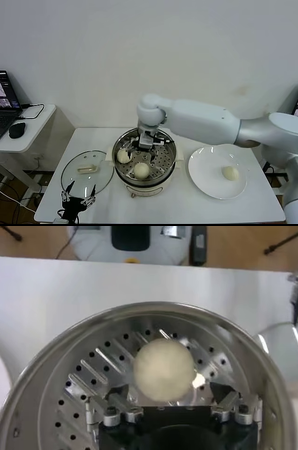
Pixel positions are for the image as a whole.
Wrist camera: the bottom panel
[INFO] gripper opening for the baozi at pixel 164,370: 73mm
